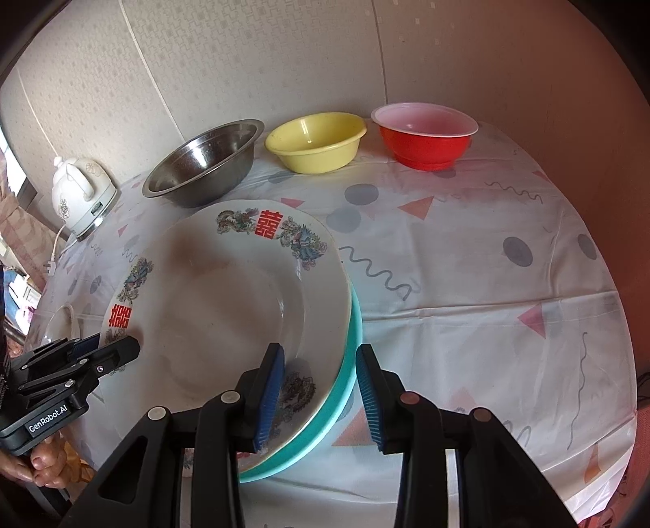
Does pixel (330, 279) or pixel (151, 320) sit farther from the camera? pixel (151, 320)
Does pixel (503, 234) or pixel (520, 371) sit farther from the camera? pixel (503, 234)
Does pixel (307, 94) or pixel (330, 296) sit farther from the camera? pixel (307, 94)
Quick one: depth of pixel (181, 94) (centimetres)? about 30.3 centimeters
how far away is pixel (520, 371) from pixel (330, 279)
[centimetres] about 13.6 centimeters
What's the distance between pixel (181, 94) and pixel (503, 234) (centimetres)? about 52.7 centimeters
